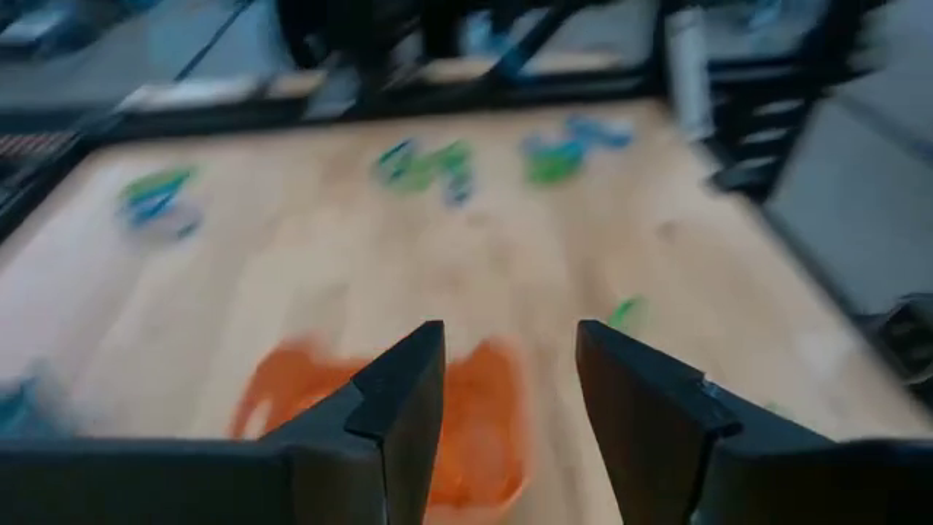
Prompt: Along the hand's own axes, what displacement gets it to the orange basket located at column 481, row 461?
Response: 0.4 centimetres to the left, 14.6 centimetres down, 12.4 centimetres forward

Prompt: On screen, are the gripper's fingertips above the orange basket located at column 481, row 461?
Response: yes

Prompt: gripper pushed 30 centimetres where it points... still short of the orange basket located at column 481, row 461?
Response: no

